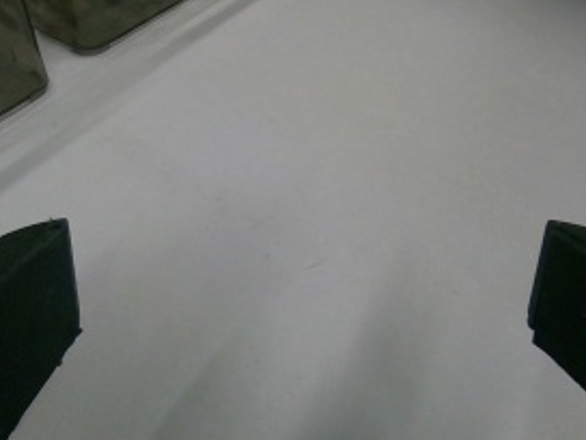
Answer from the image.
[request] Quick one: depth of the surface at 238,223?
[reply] about 166 mm
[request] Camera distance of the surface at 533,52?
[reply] about 267 mm
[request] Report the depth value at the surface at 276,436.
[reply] about 124 mm
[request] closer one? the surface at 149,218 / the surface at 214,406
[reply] the surface at 214,406
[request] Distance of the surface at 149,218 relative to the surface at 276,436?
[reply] about 83 mm
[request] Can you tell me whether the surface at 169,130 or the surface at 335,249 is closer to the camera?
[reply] the surface at 335,249
